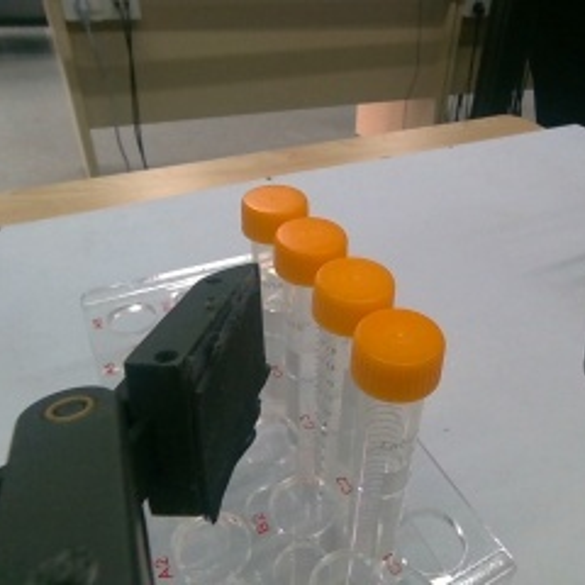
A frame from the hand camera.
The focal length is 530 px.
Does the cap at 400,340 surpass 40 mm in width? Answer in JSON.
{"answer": false}
